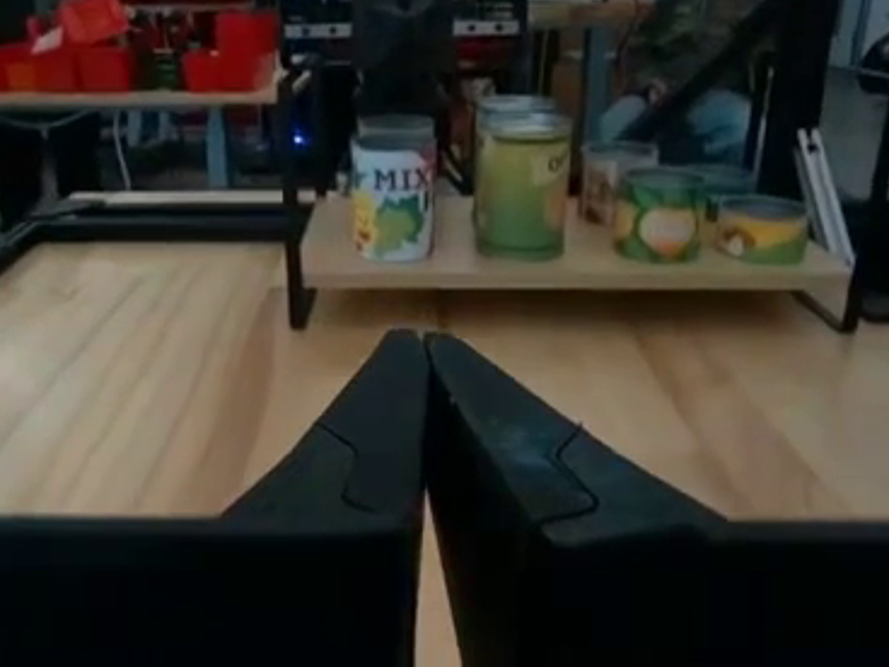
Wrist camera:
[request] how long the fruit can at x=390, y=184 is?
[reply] 9.6 cm
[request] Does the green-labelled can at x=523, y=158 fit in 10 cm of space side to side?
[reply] yes
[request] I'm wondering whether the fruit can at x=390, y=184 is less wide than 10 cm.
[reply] yes
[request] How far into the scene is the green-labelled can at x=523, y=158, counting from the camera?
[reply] 56.8 cm
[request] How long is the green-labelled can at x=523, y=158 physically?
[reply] 10.6 cm
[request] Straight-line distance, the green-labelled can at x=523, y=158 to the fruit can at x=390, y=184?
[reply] 9.8 cm
